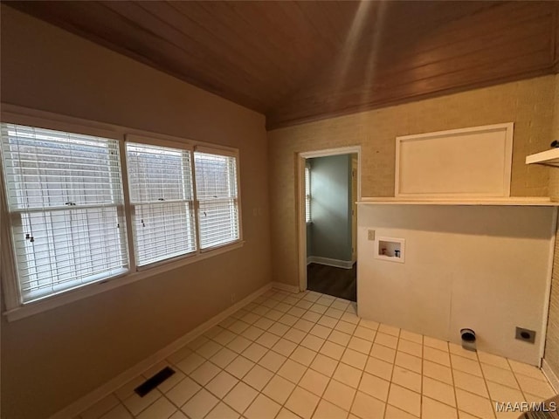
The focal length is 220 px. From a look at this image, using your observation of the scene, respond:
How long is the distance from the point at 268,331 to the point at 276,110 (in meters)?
3.04

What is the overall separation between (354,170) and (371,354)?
10.8 ft

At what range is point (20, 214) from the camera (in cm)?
144

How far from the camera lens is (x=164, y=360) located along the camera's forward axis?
221 cm

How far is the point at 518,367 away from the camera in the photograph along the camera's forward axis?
6.55ft

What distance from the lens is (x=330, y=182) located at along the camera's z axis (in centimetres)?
448

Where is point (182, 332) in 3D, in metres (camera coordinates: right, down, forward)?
(-1.07, 1.34, 2.43)

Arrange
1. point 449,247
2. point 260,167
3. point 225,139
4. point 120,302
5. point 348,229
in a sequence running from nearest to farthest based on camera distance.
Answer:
1. point 120,302
2. point 449,247
3. point 225,139
4. point 260,167
5. point 348,229

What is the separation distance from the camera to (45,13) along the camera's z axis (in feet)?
4.83

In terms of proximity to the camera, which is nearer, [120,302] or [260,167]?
[120,302]

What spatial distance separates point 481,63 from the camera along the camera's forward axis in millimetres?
2078

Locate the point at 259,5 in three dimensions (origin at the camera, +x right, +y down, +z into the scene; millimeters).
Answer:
(-163, -1694, 1841)

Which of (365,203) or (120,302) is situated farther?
(365,203)

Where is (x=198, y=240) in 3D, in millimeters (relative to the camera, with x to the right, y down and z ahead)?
(-939, 361, 2576)

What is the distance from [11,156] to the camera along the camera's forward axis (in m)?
1.41

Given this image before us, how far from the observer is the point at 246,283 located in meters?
3.28

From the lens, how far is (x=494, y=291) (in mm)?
2131

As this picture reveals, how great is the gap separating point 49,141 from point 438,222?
344 centimetres

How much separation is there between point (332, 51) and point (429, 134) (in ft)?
4.71

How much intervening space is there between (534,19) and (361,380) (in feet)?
11.1

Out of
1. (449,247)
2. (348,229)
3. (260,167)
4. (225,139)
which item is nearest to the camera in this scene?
(449,247)

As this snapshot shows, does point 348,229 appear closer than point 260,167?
No

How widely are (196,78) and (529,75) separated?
3137 mm
